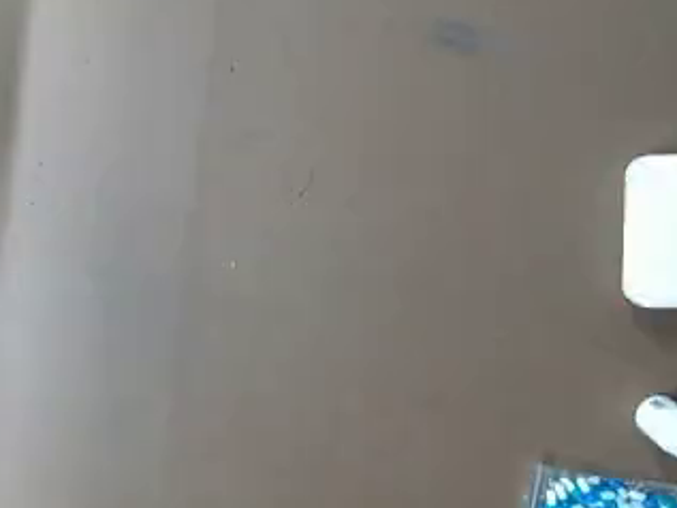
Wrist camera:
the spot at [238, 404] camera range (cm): 62.0
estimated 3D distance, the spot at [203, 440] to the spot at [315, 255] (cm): 16.6
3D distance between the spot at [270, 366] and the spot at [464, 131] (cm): 22.3
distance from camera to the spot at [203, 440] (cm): 62.2
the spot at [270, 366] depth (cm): 61.8
